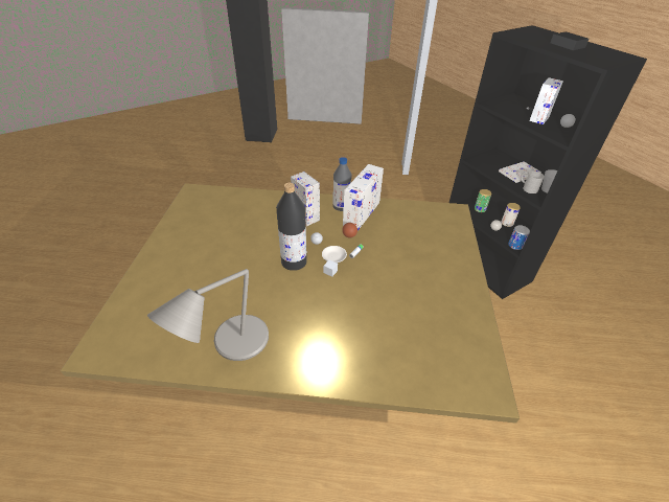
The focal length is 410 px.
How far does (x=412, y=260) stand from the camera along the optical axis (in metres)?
1.421

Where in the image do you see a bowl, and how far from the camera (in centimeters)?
(333, 253), 143.4 centimeters

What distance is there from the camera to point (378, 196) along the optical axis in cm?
162.9

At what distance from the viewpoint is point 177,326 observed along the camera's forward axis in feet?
2.797

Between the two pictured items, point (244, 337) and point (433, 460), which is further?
point (433, 460)

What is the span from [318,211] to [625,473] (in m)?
1.608

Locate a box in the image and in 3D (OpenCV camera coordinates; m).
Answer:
[307, 196], at (-0.096, -0.197, 1.459)

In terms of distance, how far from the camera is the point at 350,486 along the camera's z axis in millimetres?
1570

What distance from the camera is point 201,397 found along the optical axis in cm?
182.2

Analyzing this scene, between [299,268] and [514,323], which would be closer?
[299,268]

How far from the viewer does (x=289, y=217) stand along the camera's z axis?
121.9 centimetres

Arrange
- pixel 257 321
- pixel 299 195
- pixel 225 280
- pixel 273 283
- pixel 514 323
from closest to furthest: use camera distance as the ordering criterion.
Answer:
pixel 225 280, pixel 257 321, pixel 273 283, pixel 299 195, pixel 514 323

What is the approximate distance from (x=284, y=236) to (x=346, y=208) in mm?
314

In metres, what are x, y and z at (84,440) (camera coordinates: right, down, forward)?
(-1.031, 0.781, 1.675)

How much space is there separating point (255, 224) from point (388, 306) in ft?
2.011

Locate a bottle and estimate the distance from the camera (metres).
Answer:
[292,229], 1.253 metres

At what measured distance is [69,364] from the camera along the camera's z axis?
3.597ft

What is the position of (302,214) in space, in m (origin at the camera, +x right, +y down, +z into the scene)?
(-0.097, -0.110, 1.241)

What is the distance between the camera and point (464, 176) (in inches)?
89.82

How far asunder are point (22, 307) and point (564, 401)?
275.7 cm
